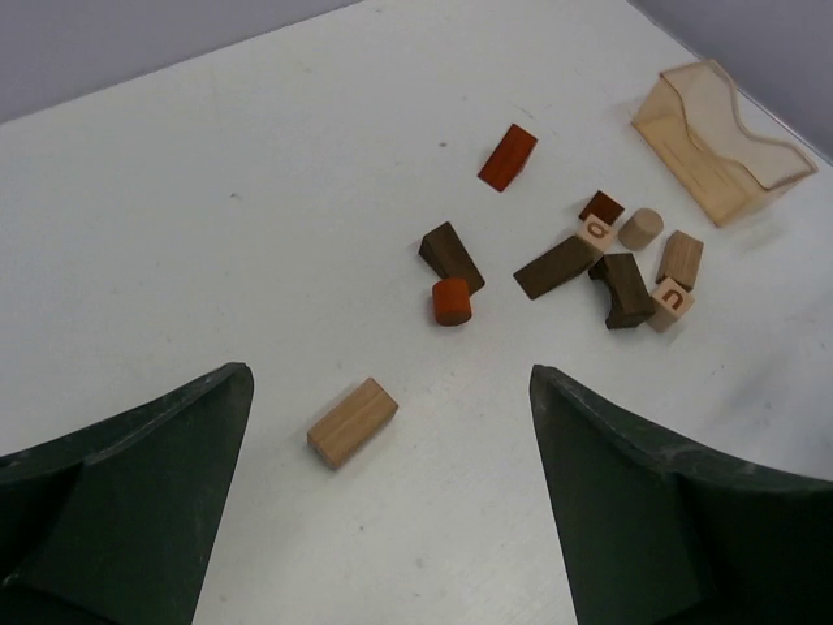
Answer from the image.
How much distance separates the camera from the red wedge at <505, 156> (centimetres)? I'd say 48.2cm.
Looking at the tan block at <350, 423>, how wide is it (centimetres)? roughly 3.3cm
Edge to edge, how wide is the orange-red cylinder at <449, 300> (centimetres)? Just about 3.0cm.
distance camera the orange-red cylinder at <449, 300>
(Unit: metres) It's roughly 0.395m from the lens.
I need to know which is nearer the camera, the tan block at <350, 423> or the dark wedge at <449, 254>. The tan block is closest.
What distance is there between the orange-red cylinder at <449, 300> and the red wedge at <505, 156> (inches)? About 6.9in.
